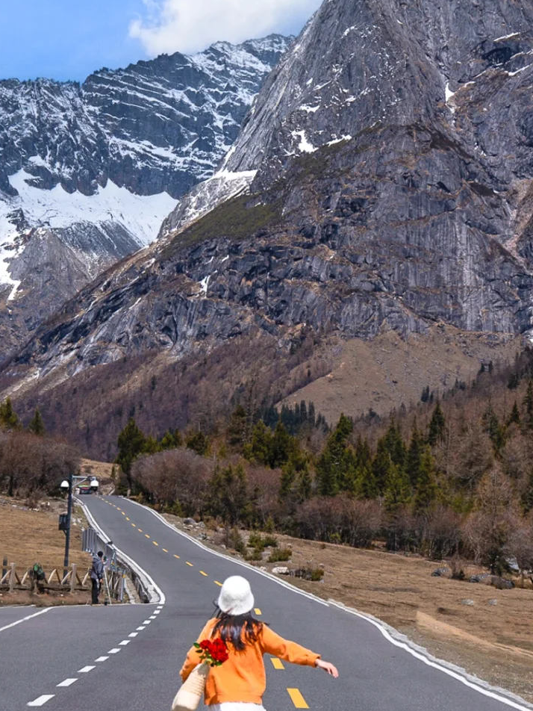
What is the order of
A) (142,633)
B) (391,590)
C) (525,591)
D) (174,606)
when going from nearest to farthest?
(142,633), (174,606), (391,590), (525,591)

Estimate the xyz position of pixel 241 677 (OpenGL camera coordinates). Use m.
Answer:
(-0.18, -2.42, -7.00)

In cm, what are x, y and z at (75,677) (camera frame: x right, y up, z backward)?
(-302, -513, -1498)

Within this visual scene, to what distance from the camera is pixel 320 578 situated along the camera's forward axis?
55.0 metres

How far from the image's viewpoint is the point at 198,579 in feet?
154

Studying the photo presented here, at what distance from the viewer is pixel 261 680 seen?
23.4 ft

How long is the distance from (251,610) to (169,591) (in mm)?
35065

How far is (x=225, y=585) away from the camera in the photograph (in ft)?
24.0

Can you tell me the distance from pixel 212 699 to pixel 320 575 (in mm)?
49293

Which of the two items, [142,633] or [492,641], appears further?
[492,641]

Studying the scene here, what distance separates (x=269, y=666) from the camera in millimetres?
18236

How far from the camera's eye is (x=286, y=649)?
23.8ft

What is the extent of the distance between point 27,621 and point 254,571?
29172mm

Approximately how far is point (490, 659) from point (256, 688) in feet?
58.9

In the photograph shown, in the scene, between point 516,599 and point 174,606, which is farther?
point 516,599

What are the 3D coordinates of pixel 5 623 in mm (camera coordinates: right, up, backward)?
(-6977, -7201, -25275)

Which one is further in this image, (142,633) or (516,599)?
(516,599)

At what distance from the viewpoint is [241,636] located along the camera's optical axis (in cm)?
711

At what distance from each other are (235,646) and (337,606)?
30990 mm

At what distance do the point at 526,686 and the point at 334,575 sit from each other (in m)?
44.5

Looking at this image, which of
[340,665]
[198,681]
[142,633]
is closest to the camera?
[198,681]

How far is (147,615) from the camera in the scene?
29.8 metres

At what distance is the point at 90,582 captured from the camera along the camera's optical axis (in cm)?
4364
